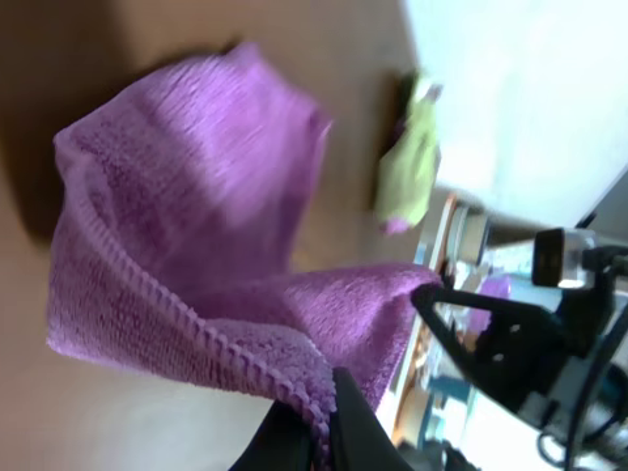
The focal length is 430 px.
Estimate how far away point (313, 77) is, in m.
0.351
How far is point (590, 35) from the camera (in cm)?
52.2
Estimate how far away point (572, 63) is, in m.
0.575
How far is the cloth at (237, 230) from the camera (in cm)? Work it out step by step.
True span: about 20.2 cm
Endpoints: (56, 160), (407, 296)
Span in the image = sqrt((407 - 56)^2 + (296 - 160)^2) = 376 px
Depth = focal length * true span / span in the image = 430 * 20.2 / 376 = 23.1 cm
